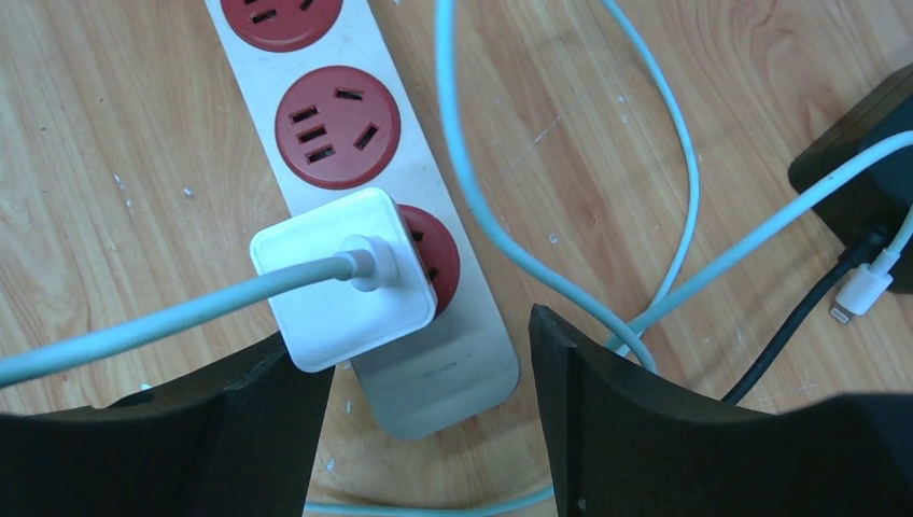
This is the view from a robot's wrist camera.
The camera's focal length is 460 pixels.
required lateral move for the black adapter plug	right
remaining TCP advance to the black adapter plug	24 mm
